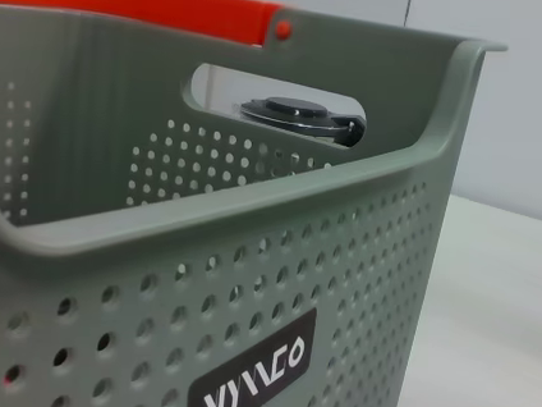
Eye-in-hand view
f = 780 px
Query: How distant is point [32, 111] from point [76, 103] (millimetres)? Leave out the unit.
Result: 25
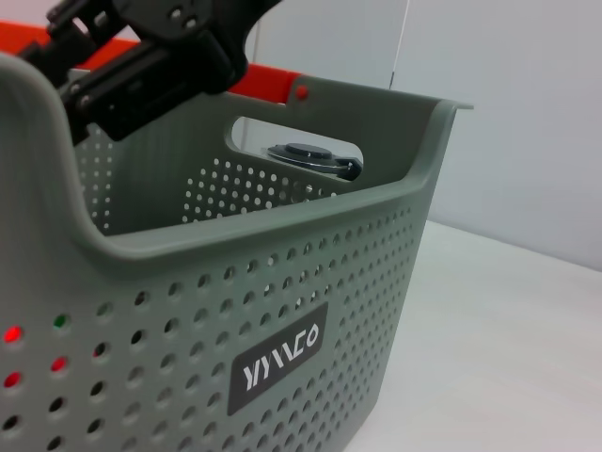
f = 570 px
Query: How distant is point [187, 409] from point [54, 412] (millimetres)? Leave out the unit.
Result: 44
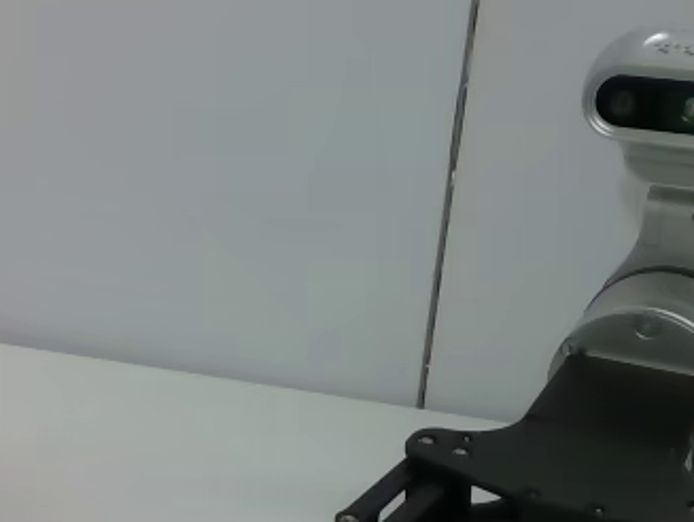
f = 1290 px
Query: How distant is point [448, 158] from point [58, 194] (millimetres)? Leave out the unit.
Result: 278
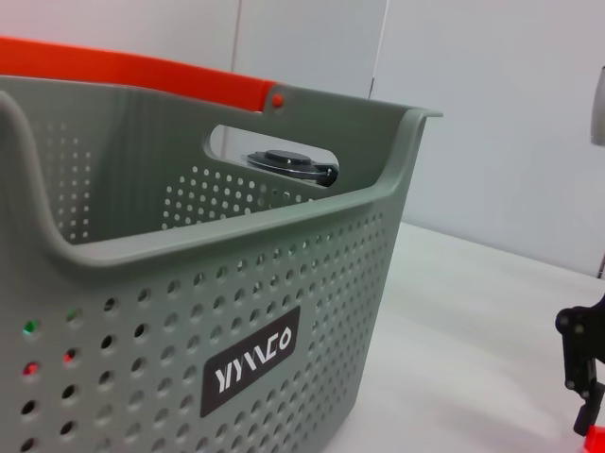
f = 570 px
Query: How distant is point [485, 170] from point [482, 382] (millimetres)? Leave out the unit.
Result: 485
